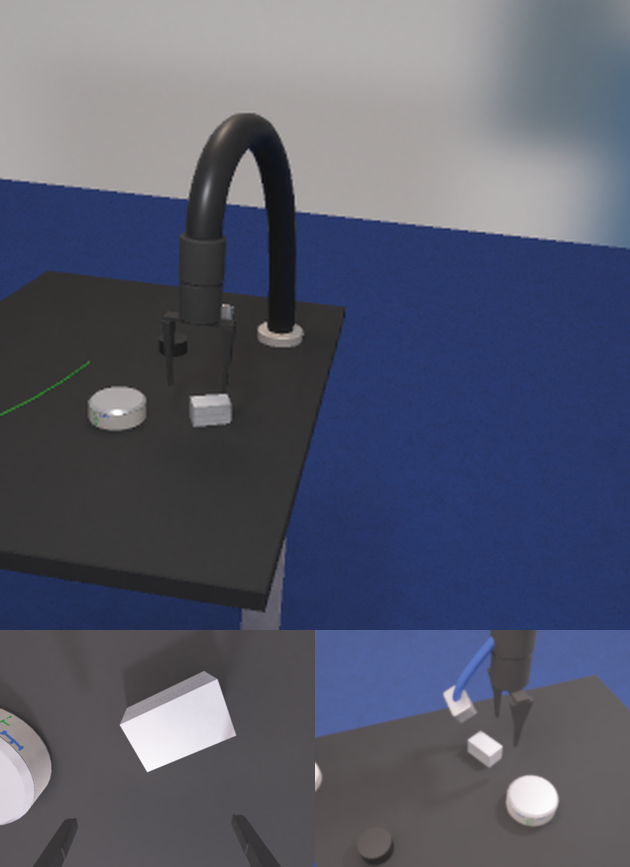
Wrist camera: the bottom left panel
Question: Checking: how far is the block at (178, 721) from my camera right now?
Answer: It's roughly 120 mm from the lens.

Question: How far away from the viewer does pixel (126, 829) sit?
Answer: That's 203 mm.

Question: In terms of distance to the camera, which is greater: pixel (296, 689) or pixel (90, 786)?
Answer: pixel (90, 786)

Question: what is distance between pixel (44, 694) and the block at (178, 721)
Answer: Estimated: 95 mm.

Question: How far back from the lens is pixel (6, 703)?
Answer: Close to 149 mm.

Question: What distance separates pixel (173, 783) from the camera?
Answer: About 180 mm from the camera.

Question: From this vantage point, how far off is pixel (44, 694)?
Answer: I'd say 146 mm.

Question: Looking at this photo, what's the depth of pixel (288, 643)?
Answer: I'd say 133 mm.

